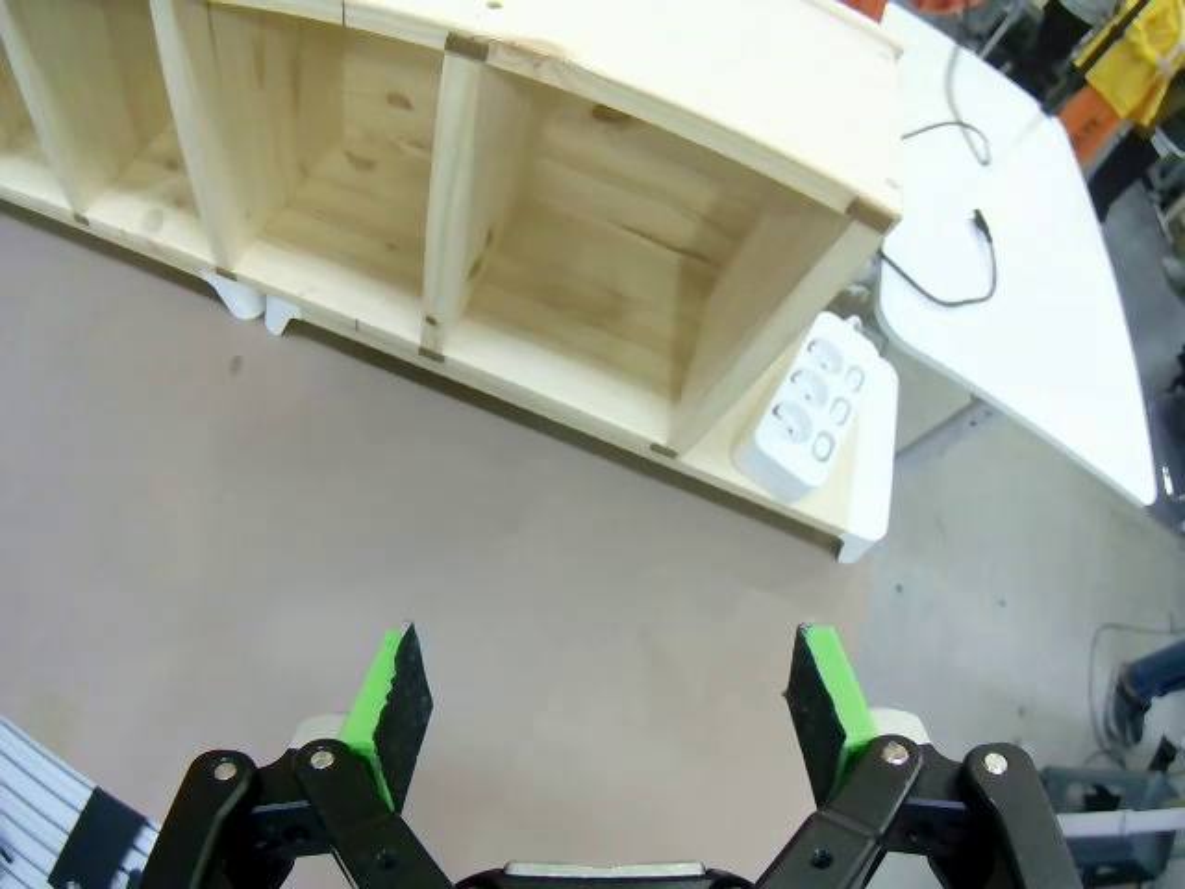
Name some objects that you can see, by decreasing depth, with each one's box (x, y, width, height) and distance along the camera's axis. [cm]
1. white table: [878, 6, 279, 498], 83.4 cm
2. wooden shelf unit: [0, 0, 900, 517], 55.7 cm
3. white power strip: [733, 311, 146, 191], 50.3 cm

